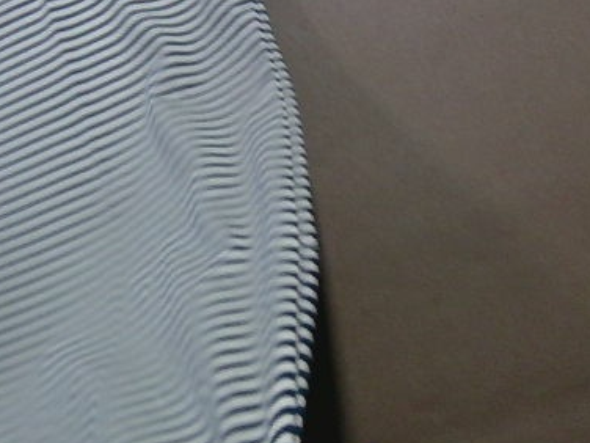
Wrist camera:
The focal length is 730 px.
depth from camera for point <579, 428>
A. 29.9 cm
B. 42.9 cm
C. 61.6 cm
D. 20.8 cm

A. 29.9 cm

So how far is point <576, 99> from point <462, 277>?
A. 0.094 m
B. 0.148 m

A. 0.094 m

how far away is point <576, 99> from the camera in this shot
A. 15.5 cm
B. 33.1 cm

B. 33.1 cm

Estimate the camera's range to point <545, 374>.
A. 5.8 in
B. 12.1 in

B. 12.1 in

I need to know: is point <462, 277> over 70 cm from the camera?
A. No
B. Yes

A. No

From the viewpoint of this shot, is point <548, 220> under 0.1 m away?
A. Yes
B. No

B. No

